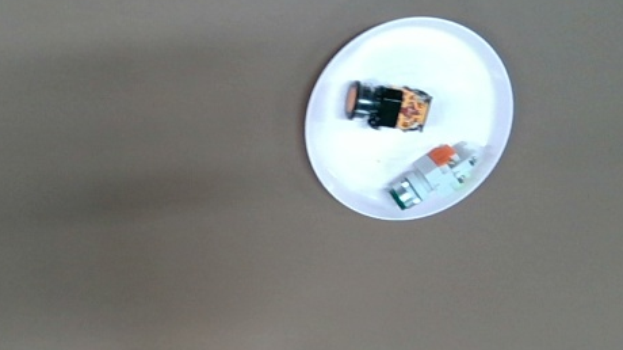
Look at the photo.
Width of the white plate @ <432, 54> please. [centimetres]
18.5 cm
